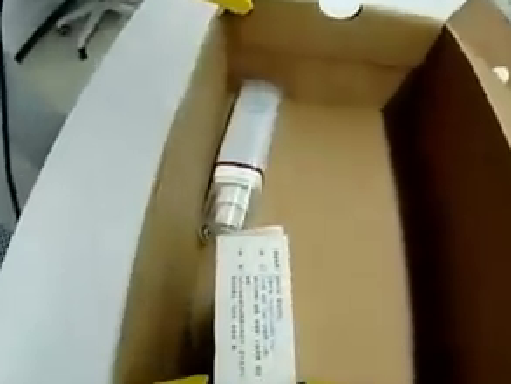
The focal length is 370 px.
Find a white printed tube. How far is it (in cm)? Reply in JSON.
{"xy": [243, 156], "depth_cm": 20.8}
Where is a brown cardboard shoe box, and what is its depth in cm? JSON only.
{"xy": [464, 281], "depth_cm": 16.8}
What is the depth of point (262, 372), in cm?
10.7
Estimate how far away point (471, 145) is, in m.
0.18
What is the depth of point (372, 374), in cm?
17.2
